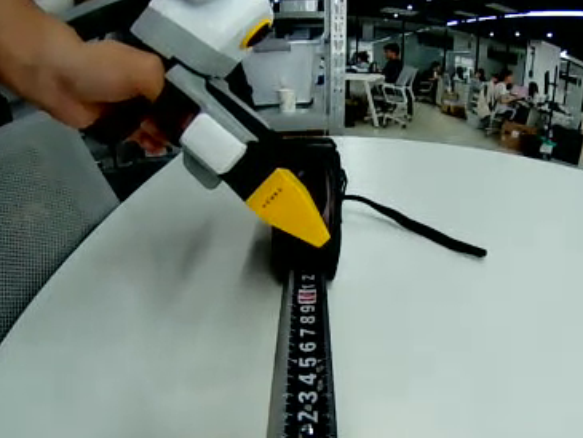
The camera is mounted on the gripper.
Along the viewing direction, how far away is the point at column 555, row 75?

Roughly 379 centimeters.

Depth of the dark blade near column 307, row 373 from the viewer?

Roughly 14 centimeters.

What depth does the camera see the black tape measure case near column 307, row 258 at?

Roughly 21 centimeters.

